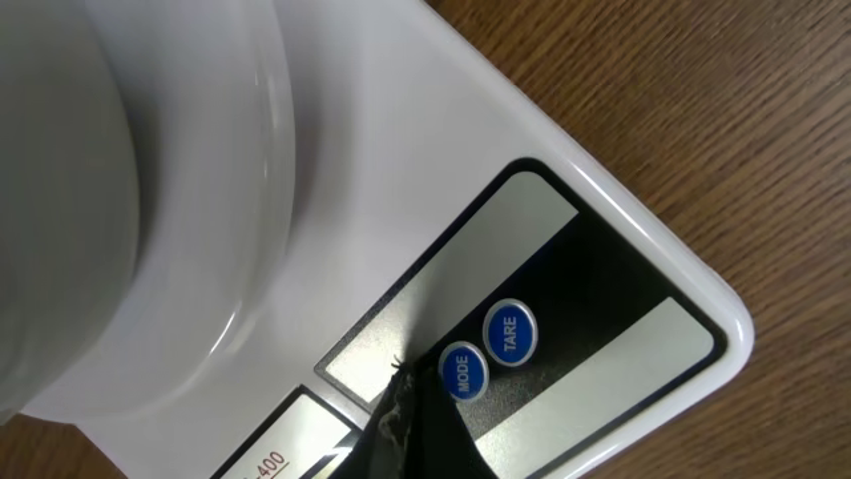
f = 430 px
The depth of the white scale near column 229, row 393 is 108 mm.
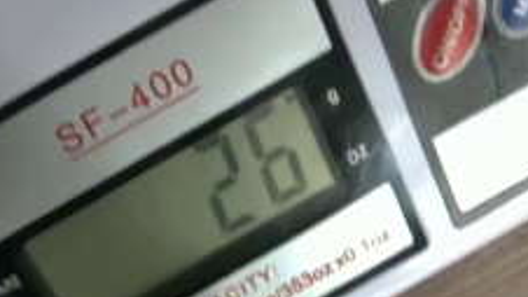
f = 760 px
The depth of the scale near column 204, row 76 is 114 mm.
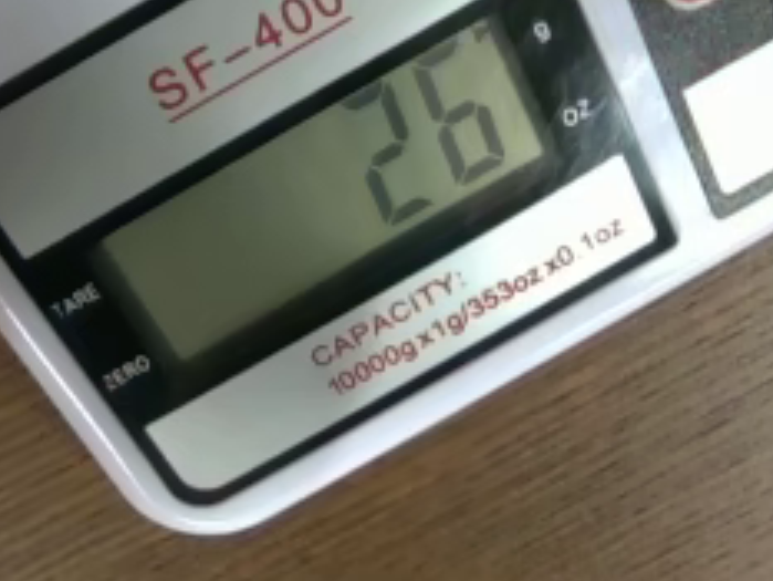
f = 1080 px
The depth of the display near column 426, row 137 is 121 mm.
